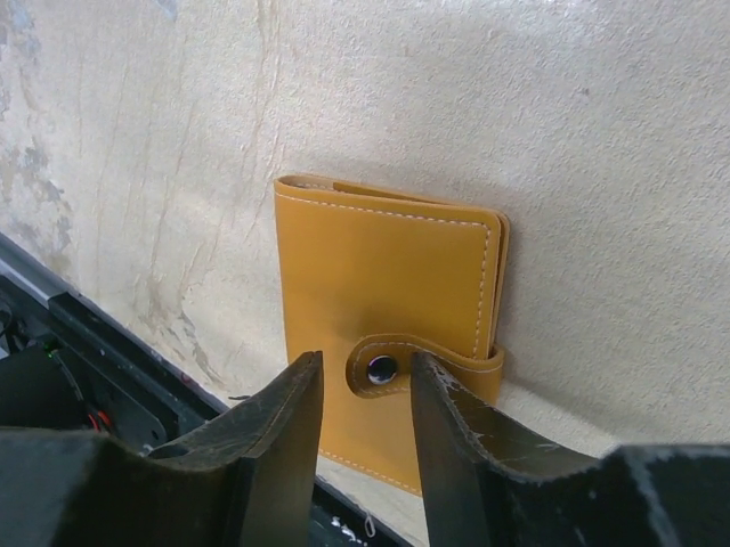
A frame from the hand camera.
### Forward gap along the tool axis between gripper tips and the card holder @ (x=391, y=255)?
around 0.020 meters

